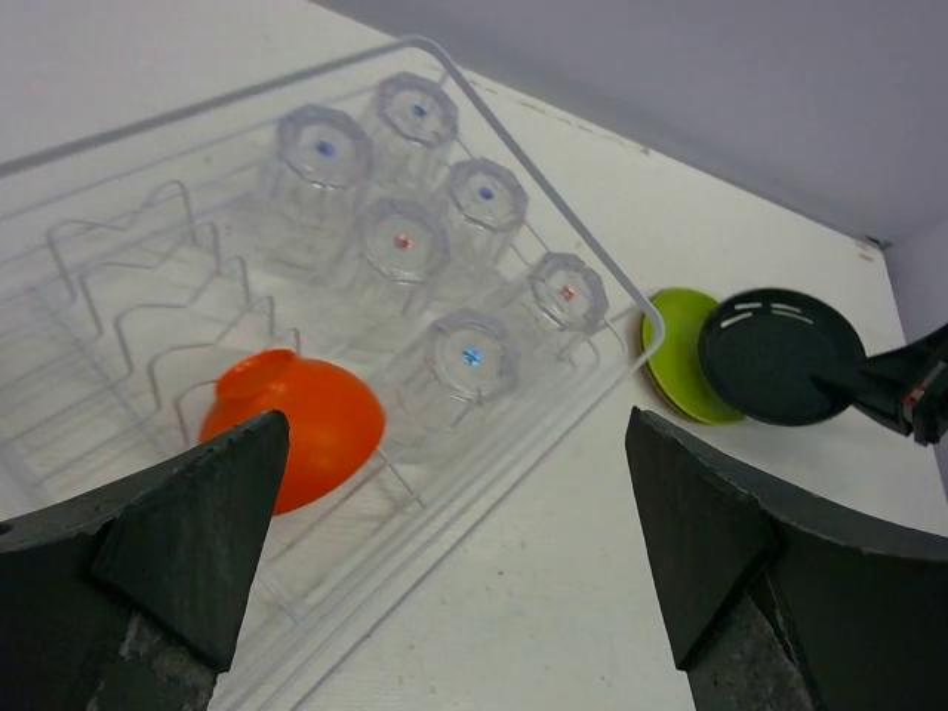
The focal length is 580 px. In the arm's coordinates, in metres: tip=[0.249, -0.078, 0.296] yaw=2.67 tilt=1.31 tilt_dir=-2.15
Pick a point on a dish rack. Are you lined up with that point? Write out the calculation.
Dish rack: pixel (139, 288)
Spot straight below the gripper: (295, 565)
Gap right in the picture ≈ -0.132 m
Gap up in the picture ≈ 0.177 m
Picture right, in the arm's axes = (cos(yaw), sin(yaw)) = (cos(2.67), sin(2.67)) = (-0.891, 0.454)
Picture up, in the arm's axes = (-sin(yaw), cos(yaw)) = (-0.454, -0.891)
Move = gap right × picture right + gap up × picture up = -0.132 × (-0.891, 0.454) + 0.177 × (-0.454, -0.891) = (0.037, -0.218) m
Goal = tip + move = (0.249, -0.078) + (0.037, -0.218) = (0.286, -0.296) m
Distance to move = √(0.037² + (-0.218)²) = 0.221 m
Lined up (within 0.02 m)? 0.221 ≥ 0.02, so no
